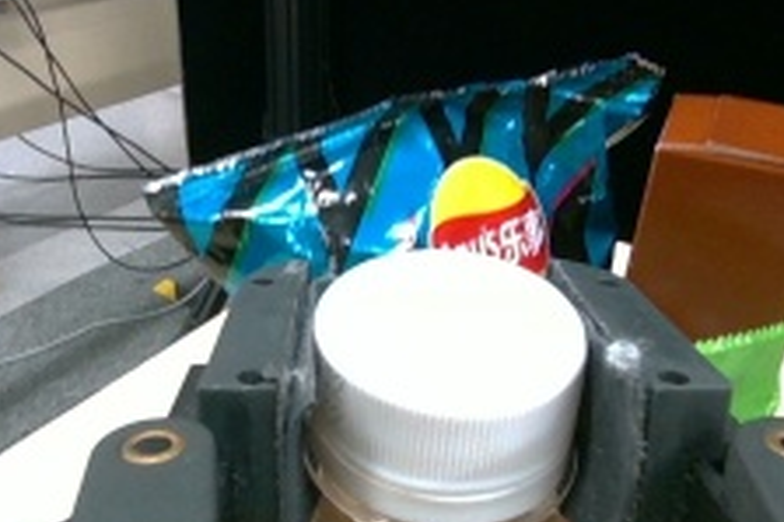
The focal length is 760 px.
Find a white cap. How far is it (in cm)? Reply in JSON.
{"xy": [446, 327], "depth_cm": 8.4}
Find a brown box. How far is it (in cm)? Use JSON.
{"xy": [747, 183], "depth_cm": 21.1}
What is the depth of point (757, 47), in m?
1.002
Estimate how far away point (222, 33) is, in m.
1.353
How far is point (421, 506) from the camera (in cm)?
7.6
